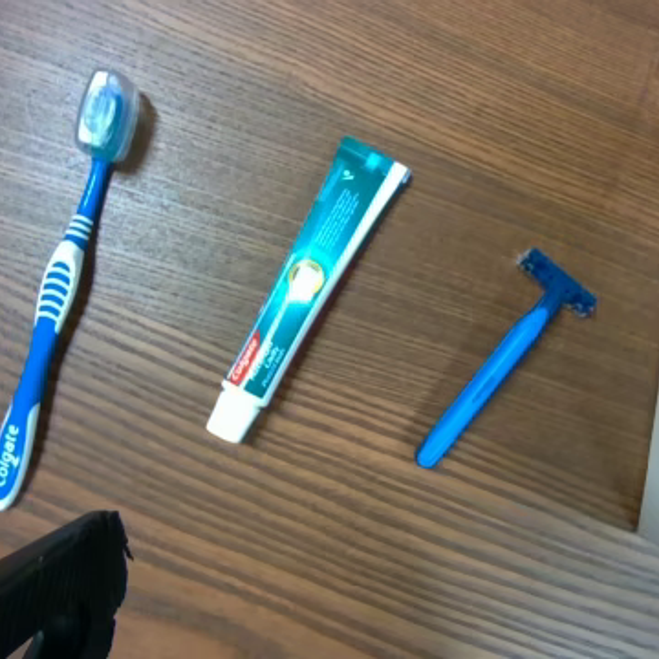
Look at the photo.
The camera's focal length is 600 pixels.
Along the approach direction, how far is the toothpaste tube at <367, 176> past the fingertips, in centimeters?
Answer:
Approximately 19.7 cm.
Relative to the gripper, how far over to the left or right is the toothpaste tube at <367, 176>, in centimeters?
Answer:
I'd say 2.1 cm to the left.
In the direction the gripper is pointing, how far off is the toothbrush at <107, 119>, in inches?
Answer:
Approximately 7.1 in.
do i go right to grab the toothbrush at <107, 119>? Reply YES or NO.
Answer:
NO
